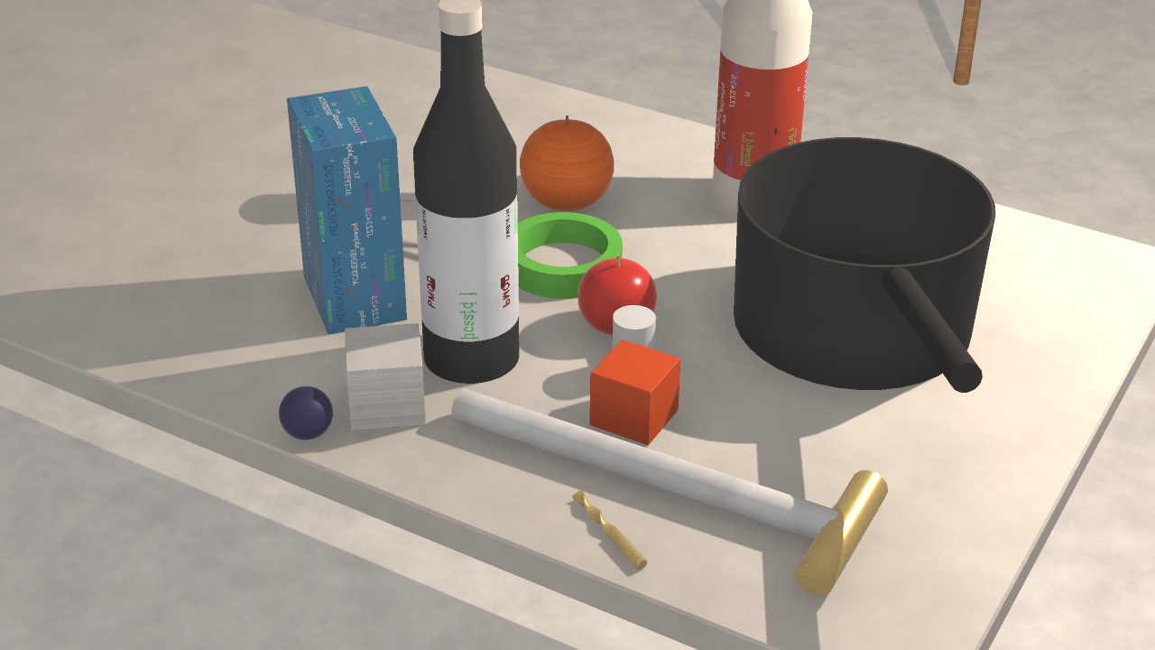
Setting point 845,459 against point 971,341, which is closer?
point 845,459

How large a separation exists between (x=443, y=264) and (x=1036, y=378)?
0.473 metres

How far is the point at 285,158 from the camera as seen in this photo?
165.0 centimetres

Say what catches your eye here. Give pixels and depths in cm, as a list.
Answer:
- bottle [466, 214]: 127.3 cm
- cube [384, 376]: 128.6 cm

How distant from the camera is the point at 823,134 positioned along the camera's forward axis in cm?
296.7

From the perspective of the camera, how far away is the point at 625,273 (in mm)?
1385

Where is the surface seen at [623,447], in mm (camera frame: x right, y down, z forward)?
(33, 88, 1256)

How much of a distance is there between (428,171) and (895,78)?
2.024 metres

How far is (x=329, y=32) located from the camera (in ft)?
6.154

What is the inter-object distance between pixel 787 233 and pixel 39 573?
106.3 centimetres

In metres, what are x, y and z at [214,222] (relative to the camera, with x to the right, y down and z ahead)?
(-0.323, -0.091, 1.554)

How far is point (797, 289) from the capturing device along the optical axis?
1.326 m

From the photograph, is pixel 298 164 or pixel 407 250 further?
pixel 407 250

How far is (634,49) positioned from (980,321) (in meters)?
1.878

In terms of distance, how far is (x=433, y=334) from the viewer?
1.348 m

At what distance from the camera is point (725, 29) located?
148.6 cm

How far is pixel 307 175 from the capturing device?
1359 mm

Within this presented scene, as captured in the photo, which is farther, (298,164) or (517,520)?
(298,164)
